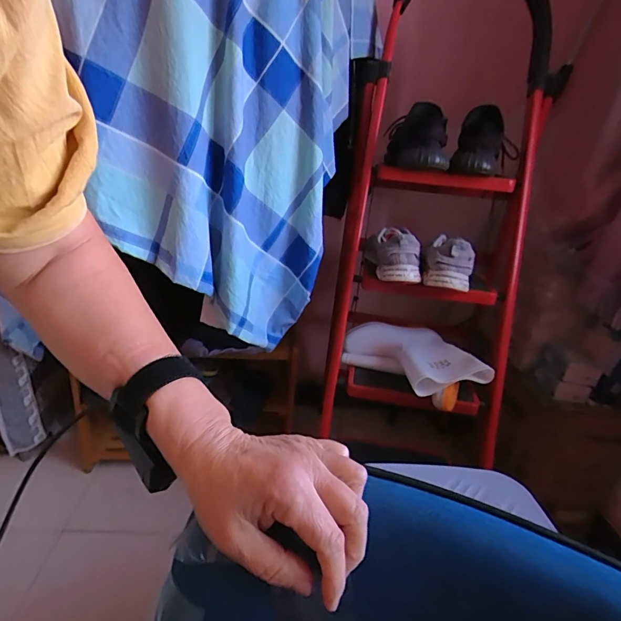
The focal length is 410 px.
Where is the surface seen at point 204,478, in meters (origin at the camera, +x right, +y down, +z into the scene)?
(-0.068, 0.108, 0.265)

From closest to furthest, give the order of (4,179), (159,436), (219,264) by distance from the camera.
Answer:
1. (4,179)
2. (159,436)
3. (219,264)

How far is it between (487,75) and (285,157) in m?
0.61

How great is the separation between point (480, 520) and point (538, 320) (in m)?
0.96

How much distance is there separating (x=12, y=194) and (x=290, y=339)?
953 mm

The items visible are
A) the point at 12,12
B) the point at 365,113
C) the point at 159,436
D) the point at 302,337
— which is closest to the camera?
the point at 12,12

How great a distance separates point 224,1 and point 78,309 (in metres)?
0.59

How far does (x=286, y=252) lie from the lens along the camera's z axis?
85.3cm

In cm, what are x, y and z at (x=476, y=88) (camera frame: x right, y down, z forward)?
(41.2, -55.1, 102.2)

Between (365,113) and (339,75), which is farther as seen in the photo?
(365,113)

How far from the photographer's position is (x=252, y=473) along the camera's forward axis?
0.846ft

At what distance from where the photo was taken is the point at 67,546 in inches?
39.31

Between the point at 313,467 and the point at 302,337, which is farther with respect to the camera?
the point at 302,337

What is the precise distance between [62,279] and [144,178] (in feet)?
1.43

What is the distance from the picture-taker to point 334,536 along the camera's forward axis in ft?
0.81

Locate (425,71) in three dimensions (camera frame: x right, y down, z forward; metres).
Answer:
(0.319, -0.662, 1.141)

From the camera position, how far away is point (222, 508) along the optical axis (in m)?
0.26

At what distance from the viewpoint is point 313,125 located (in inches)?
29.34

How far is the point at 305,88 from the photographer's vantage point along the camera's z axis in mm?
729

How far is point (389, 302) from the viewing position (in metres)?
1.52

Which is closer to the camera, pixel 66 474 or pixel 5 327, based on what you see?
pixel 5 327

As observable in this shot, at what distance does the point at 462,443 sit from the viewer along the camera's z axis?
4.701ft

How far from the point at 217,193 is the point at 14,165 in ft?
1.69
